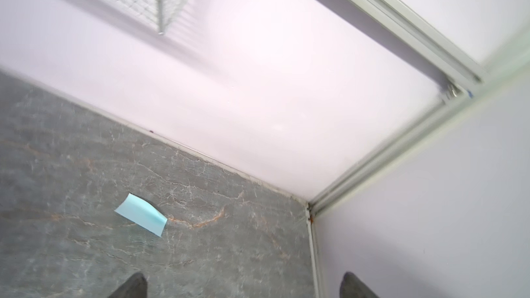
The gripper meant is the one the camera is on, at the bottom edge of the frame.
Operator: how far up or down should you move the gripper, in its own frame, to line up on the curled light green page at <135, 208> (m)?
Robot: down by 0.148
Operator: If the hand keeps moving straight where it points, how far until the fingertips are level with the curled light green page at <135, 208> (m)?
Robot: 0.240
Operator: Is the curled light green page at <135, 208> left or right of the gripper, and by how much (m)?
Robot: left by 0.184
